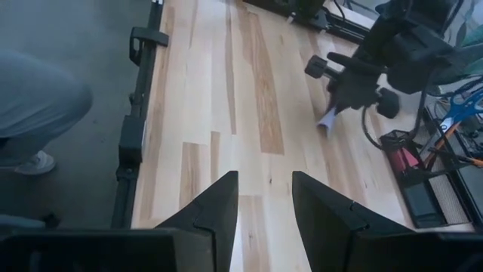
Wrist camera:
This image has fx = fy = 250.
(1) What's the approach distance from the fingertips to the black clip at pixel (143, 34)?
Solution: 35.6 cm.
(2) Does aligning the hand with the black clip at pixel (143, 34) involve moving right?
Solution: No.
